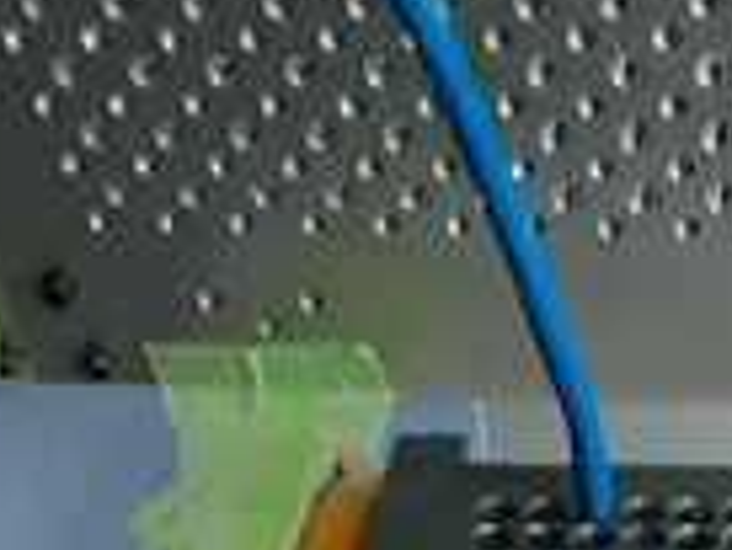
depth from camera for the point at (467, 29)
Approx. 14.8 in.
Say the depth of the point at (109, 504).
Approx. 24.1 in.
From the point at (488, 509), how far is the point at (109, 504)?
Approx. 19.8 in.
How far is the point at (387, 130) from me, looking through this camera?
Approx. 16.0 in.
How far off is the point at (40, 232) from whoever took this picture?
Approx. 18.3 in.
What is the depth value of the point at (488, 509)?
Approx. 4.8 in.
